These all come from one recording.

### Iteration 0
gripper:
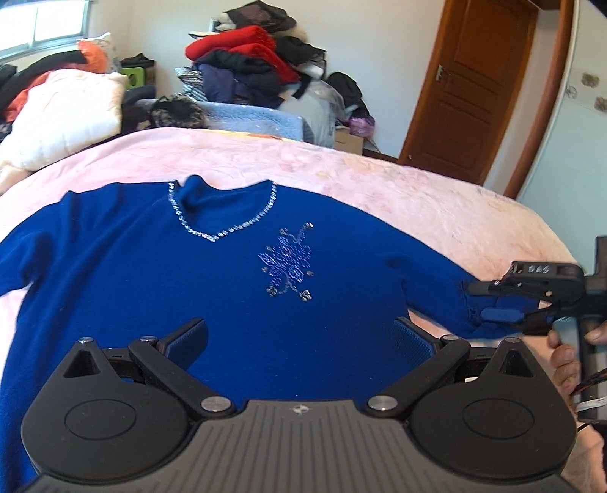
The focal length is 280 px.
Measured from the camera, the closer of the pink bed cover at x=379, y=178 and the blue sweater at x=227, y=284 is the blue sweater.
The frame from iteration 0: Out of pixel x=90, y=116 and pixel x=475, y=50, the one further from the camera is pixel x=475, y=50.
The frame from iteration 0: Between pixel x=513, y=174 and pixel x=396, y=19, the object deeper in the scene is pixel x=396, y=19.

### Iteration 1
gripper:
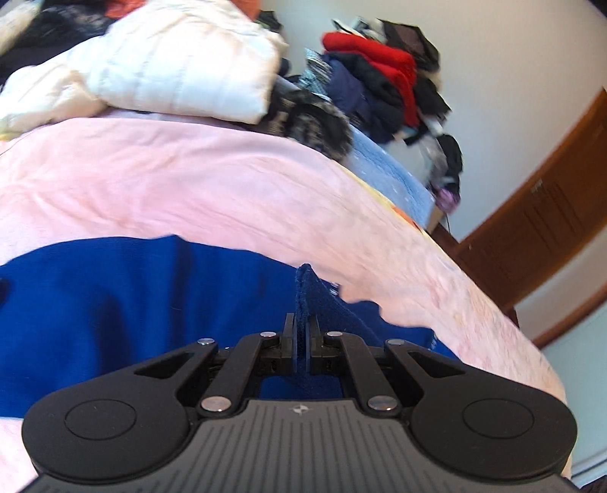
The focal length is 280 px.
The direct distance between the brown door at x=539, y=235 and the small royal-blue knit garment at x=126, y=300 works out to two hundred sixty-two centimetres.
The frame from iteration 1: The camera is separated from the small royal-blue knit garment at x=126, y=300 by seventeen centimetres.
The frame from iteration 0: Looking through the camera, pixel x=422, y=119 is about one hundred ninety-eight centimetres away.

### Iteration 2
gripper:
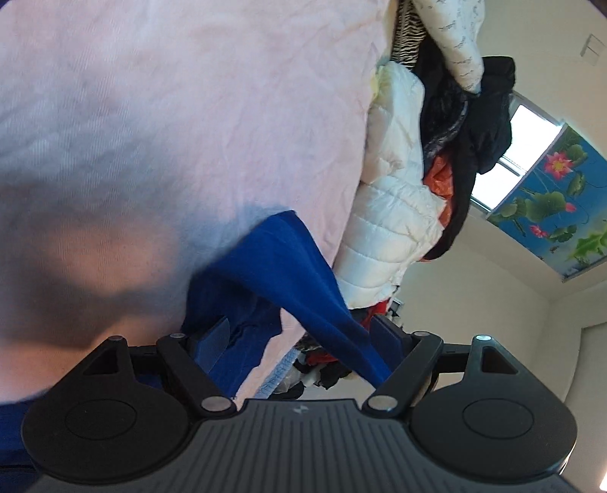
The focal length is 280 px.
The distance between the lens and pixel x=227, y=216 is sixteen centimetres.
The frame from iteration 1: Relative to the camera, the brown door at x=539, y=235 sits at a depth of one hundred seventy-three centimetres.
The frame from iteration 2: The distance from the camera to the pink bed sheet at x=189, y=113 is nine centimetres.
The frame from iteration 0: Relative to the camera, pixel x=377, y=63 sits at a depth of one hundred seventy-eight centimetres.
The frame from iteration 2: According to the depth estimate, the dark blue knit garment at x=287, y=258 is eighteen centimetres from the camera.
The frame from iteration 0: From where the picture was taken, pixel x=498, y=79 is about one hundred sixty-one centimetres away.
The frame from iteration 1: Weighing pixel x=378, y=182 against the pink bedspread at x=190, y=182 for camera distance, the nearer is the pink bedspread at x=190, y=182.
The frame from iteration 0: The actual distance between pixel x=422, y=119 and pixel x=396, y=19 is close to eighty-six centimetres.
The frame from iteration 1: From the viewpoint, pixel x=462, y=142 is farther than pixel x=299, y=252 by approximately one hundred forty-three centimetres.
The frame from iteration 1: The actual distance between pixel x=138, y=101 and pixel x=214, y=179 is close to eighteen centimetres.
